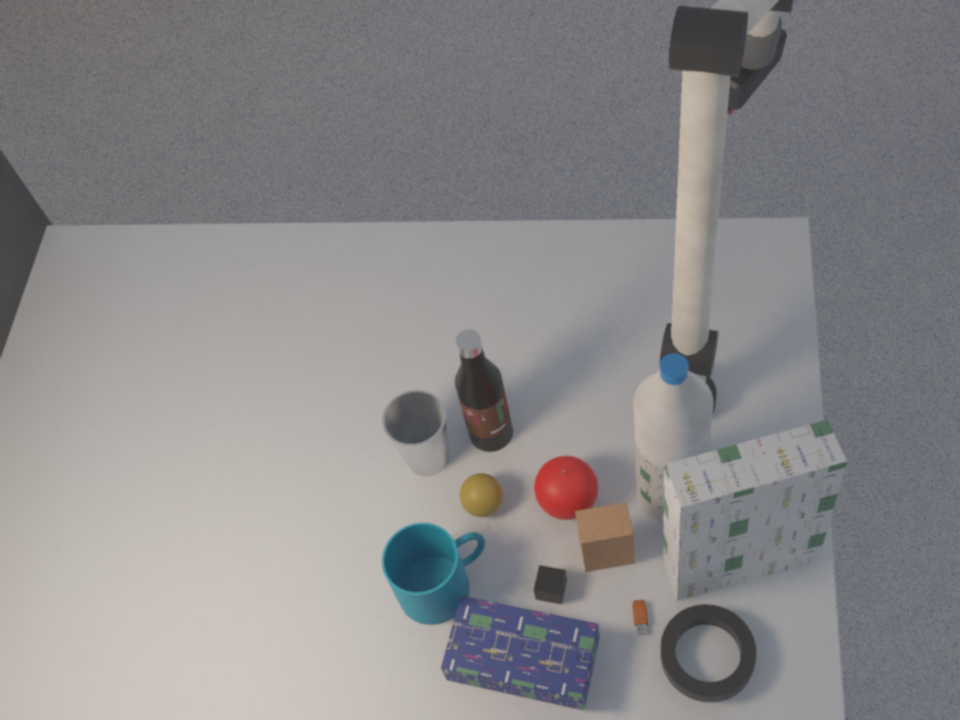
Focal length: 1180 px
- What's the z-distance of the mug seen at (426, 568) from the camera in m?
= 1.50
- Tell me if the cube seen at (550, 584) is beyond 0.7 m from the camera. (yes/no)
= yes
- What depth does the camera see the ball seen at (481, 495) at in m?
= 1.49
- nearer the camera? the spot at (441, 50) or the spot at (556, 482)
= spot at (556, 482)
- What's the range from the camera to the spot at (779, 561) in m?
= 1.41
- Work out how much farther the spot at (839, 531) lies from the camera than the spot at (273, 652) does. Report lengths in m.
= 0.88
